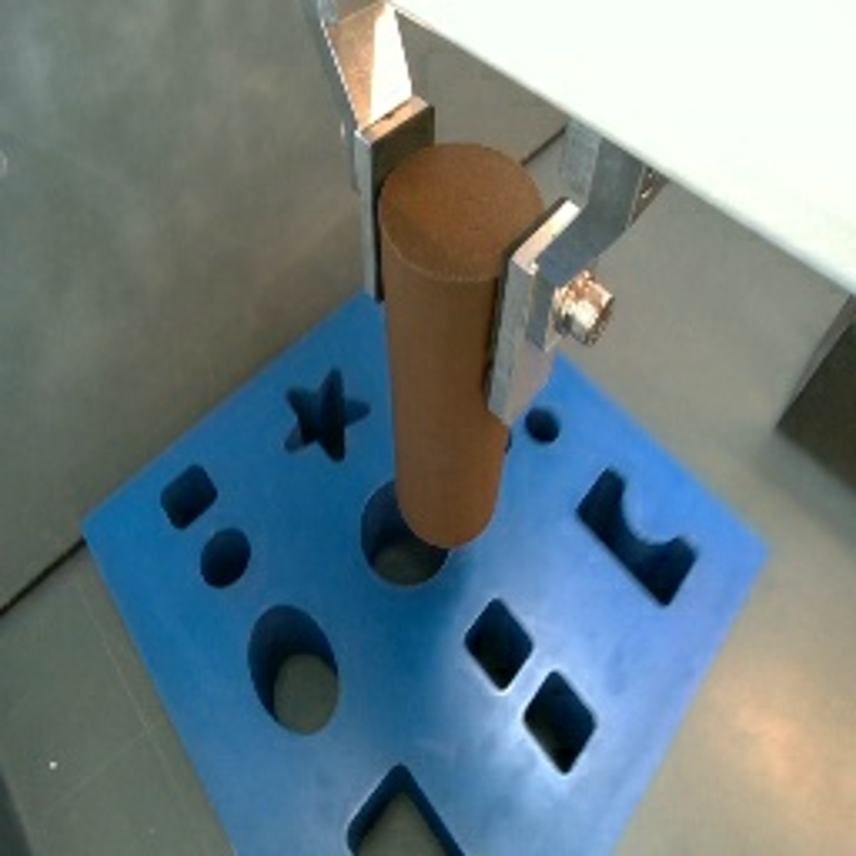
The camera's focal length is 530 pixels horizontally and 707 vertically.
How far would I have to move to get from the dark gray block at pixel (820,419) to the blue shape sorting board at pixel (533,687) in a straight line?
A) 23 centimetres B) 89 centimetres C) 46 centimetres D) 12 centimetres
A

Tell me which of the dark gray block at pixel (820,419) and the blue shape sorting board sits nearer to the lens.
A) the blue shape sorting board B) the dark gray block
A

